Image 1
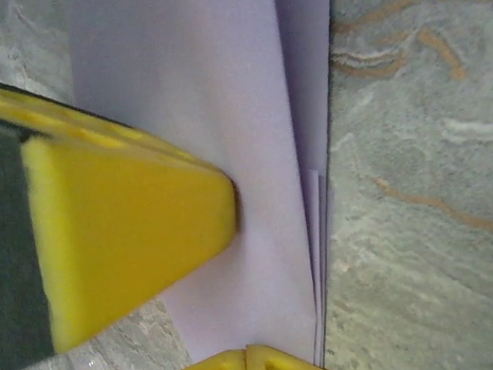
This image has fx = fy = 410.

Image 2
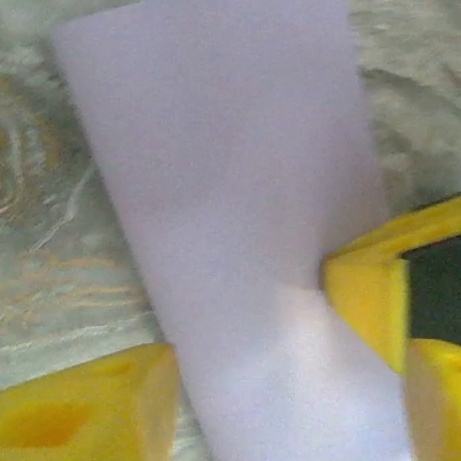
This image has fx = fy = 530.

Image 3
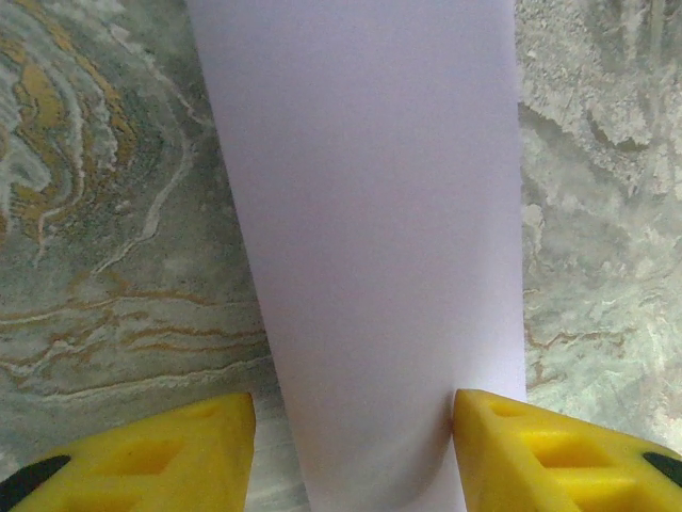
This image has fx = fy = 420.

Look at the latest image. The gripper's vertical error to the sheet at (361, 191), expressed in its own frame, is 48 mm up.
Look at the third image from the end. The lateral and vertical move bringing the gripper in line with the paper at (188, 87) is 13 mm left and 58 mm up.
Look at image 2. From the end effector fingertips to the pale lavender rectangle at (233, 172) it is 73 mm.
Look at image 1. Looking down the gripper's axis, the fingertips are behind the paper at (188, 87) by 25 mm.
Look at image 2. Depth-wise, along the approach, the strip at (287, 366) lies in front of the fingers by 62 mm.
